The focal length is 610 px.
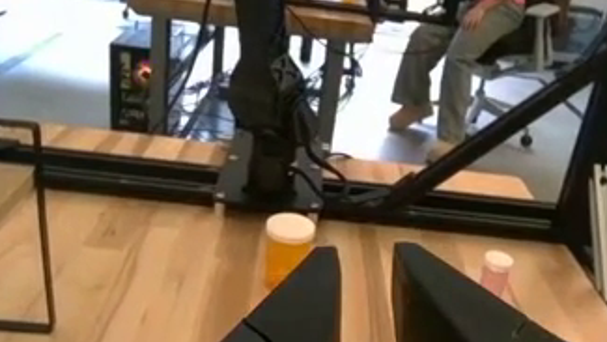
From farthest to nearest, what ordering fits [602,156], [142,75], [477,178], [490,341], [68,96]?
[68,96] > [142,75] > [477,178] > [602,156] > [490,341]

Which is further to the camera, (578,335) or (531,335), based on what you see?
(578,335)

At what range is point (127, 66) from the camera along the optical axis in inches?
95.55

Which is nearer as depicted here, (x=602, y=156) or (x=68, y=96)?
(x=602, y=156)

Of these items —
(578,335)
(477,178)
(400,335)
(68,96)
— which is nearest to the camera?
(400,335)

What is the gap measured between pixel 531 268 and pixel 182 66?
6.032 feet

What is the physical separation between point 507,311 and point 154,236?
0.590m

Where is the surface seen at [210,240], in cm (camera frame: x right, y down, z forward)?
(-9.9, 7.3, 64.5)

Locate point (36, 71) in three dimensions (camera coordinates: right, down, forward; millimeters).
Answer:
(-1451, -538, 3284)

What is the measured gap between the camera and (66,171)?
71.9 centimetres

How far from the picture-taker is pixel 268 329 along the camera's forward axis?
7.2 centimetres

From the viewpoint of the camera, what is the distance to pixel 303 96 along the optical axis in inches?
26.58

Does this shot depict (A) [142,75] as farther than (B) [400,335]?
Yes

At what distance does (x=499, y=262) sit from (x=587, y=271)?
6.50 inches

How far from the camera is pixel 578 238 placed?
2.331ft

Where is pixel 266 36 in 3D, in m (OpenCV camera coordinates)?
(-0.038, -0.136, 0.610)

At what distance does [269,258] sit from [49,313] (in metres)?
0.192

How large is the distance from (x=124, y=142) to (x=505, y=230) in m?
0.515

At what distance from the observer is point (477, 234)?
0.722 metres

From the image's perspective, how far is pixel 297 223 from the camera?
564 millimetres

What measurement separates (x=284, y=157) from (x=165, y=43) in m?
1.360

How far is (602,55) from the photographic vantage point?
63.4 cm

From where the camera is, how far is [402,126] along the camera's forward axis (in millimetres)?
3206
